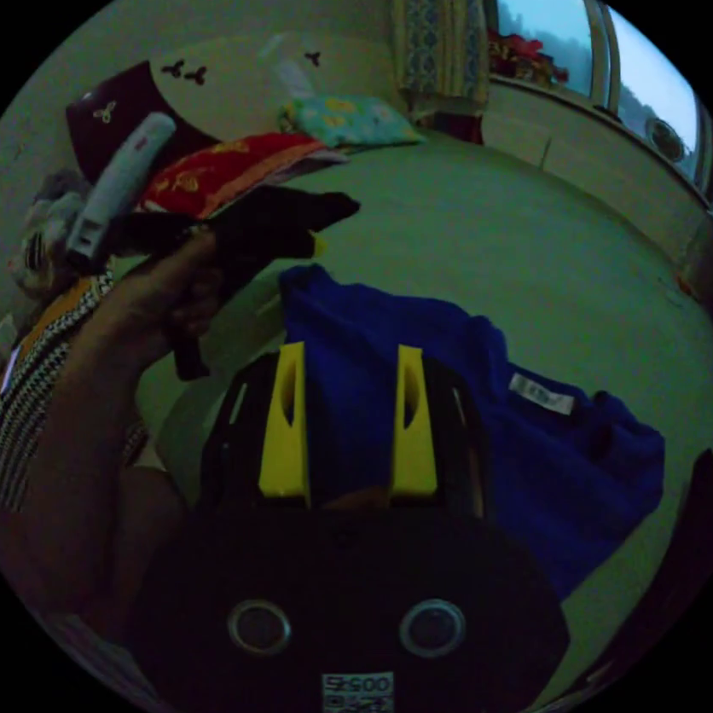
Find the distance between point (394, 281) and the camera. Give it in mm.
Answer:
560 mm
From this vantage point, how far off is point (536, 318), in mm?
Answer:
487 mm
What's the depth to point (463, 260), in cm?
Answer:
60.4 cm
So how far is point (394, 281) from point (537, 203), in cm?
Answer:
116.0 cm
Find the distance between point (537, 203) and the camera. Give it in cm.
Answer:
92.5 cm
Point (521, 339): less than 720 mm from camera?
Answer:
yes
